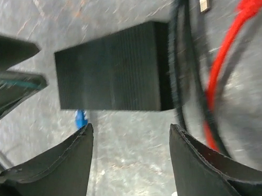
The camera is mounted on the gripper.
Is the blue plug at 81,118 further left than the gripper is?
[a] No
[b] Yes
[b]
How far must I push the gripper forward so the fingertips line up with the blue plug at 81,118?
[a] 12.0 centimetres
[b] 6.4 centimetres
[b]
